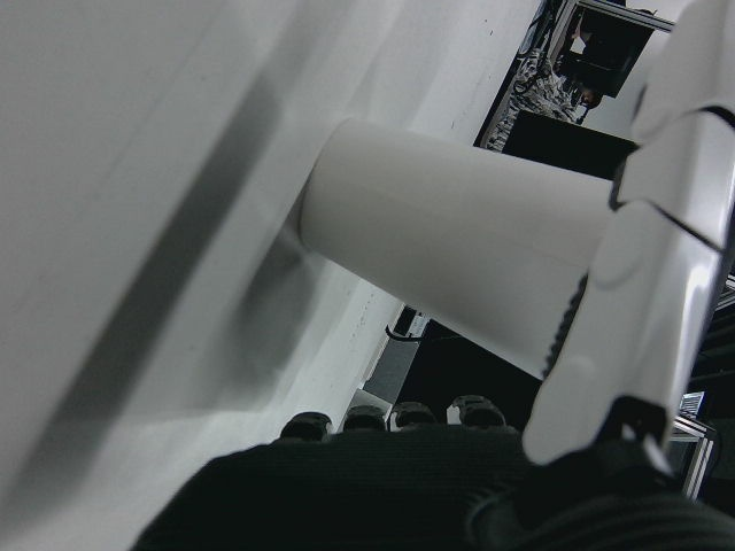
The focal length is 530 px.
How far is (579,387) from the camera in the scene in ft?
0.266

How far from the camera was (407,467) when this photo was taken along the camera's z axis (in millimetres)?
96

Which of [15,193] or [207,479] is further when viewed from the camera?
[207,479]

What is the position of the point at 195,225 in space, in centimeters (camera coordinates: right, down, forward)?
(-4.2, -1.3, 12.8)

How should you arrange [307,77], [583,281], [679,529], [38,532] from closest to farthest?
[679,529] < [583,281] < [38,532] < [307,77]

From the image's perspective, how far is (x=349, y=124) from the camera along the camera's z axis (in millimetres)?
189

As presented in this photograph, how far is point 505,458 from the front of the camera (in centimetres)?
9.8

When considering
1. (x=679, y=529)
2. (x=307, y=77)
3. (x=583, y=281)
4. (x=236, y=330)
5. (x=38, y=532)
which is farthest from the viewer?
(x=236, y=330)

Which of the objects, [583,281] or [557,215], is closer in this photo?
[583,281]

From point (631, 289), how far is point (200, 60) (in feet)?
0.293

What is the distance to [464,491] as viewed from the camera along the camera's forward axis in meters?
0.090

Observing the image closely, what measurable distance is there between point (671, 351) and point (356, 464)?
5.6 centimetres

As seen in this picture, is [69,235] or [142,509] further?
[142,509]

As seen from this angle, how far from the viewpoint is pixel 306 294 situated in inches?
9.11

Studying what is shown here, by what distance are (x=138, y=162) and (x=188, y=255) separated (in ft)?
0.111

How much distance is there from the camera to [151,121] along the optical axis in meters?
0.099

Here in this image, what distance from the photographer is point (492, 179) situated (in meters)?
0.164

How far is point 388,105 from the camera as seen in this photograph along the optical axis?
0.230 meters

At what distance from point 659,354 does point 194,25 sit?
97 millimetres

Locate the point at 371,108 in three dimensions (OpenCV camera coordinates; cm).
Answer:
(0.1, -6.8, 21.1)

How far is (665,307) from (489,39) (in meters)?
0.372

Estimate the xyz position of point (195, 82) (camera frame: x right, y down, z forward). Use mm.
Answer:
(-35, -40, 107)

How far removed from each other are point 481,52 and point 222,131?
31.7cm
